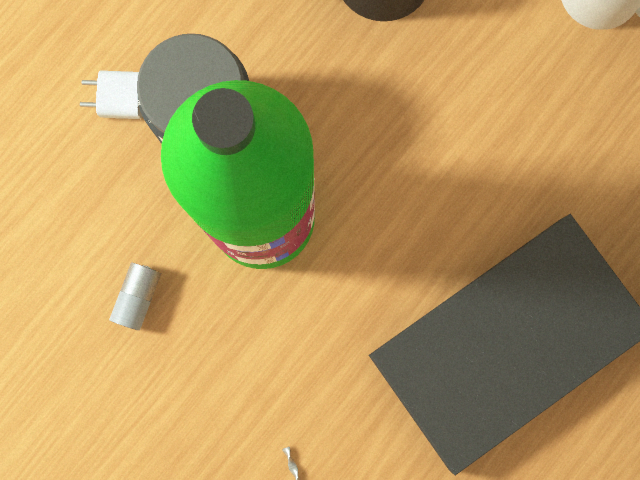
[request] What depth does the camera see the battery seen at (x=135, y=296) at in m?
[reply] approximately 0.706 m
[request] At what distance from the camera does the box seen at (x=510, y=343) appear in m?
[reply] approximately 0.694 m
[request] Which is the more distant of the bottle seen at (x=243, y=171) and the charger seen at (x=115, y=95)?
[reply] the charger
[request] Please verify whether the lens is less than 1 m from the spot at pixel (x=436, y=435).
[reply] yep
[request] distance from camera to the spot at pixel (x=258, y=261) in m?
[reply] approximately 0.673 m
